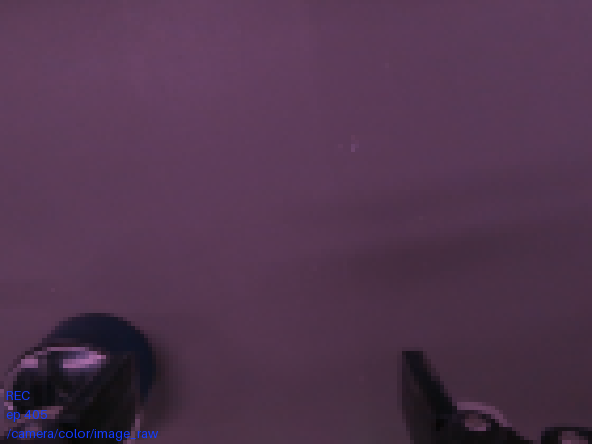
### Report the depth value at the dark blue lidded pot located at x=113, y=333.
601 mm

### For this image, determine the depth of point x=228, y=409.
667 mm

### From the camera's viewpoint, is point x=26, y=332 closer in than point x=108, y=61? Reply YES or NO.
NO

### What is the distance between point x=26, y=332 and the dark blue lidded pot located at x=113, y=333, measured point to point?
138 mm

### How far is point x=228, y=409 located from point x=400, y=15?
582 mm

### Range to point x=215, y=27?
527 mm

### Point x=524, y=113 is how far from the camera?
556 mm

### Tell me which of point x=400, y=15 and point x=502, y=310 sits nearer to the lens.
point x=400, y=15

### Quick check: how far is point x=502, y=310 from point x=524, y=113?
268 mm

